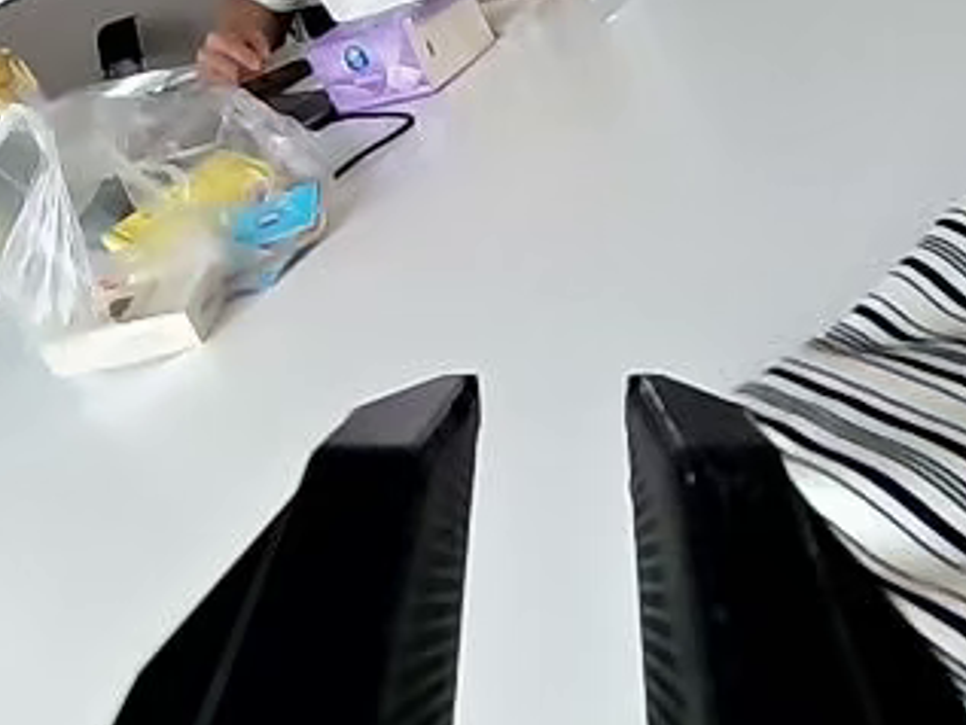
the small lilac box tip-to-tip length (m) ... 0.154
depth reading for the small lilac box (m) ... 0.756
